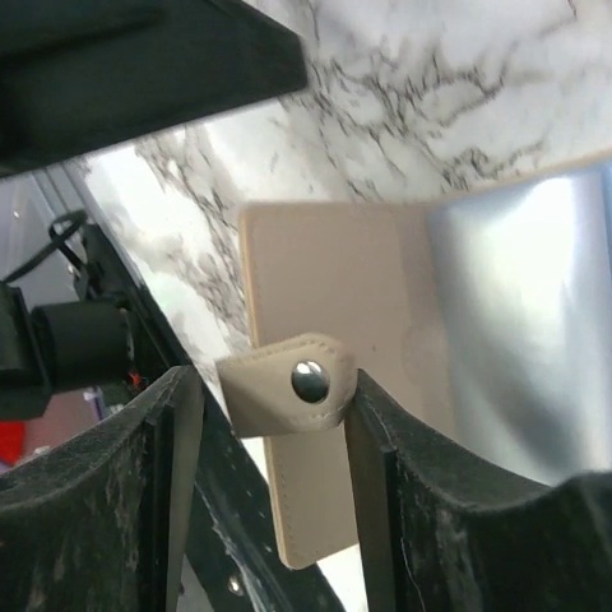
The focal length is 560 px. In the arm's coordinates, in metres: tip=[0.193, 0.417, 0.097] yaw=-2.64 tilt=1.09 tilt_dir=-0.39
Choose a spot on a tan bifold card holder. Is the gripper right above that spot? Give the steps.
Tan bifold card holder: pixel (341, 287)
Going straight down, the gripper lands at: (401, 353)
Gap right in the image: about -0.003 m
Gap up in the image: about 0.023 m
Image right, in the arm's axes = (cos(yaw), sin(yaw)) = (cos(-2.64), sin(-2.64)) = (-0.877, -0.481)
Image up, in the arm's axes = (-sin(yaw), cos(yaw)) = (0.481, -0.877)
Move = gap right * image right + gap up * image up = -0.003 * (-0.877, -0.481) + 0.023 * (0.481, -0.877) = (0.014, -0.019) m
Goal = tip + move = (0.193, 0.417) + (0.014, -0.019) = (0.207, 0.398) m
Distance to move = sqrt(0.014^2 + (-0.019)^2) = 0.024 m
Lined up (within 0.02 m)? 0.024 >= 0.02, so no
